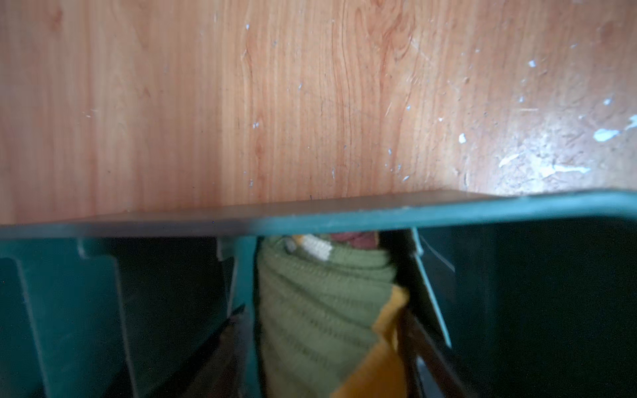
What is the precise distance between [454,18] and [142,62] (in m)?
0.20

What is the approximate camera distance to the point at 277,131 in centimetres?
14.6

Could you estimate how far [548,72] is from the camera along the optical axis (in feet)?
0.38

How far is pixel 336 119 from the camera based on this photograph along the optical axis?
13.8 cm

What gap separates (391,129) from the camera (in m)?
0.13

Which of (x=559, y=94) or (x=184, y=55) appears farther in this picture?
(x=184, y=55)

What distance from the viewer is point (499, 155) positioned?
123mm

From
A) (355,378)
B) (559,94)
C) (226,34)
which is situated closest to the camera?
(355,378)

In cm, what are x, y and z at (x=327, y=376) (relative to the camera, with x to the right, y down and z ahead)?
(0.2, 5.6, 7.2)

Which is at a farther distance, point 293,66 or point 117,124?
point 117,124

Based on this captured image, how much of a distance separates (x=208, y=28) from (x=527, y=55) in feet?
0.62

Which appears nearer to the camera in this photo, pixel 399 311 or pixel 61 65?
pixel 399 311

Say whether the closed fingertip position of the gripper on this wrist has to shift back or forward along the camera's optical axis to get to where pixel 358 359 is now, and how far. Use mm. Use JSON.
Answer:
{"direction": "back", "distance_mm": 21}

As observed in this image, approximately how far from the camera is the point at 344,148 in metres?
0.14

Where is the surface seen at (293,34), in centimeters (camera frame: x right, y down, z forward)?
(-1.9, -9.1, 13.8)

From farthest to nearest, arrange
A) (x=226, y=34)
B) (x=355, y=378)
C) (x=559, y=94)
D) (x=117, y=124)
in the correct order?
(x=117, y=124) > (x=226, y=34) > (x=559, y=94) > (x=355, y=378)

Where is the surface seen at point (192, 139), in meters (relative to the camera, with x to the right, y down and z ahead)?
(-0.093, -0.035, 0.159)

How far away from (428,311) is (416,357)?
0.053 feet

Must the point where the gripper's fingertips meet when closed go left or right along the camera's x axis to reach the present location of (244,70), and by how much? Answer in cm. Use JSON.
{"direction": "left", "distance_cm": 5.1}

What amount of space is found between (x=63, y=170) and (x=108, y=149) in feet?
0.17

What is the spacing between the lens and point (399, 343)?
81mm

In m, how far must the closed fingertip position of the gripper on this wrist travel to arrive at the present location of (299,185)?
0.08

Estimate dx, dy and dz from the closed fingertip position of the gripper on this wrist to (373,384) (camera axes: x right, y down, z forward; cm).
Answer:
(1.7, 0.8, -2.1)

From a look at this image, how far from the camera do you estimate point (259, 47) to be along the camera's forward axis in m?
0.14

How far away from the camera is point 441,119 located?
127mm

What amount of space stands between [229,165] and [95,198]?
12.6cm
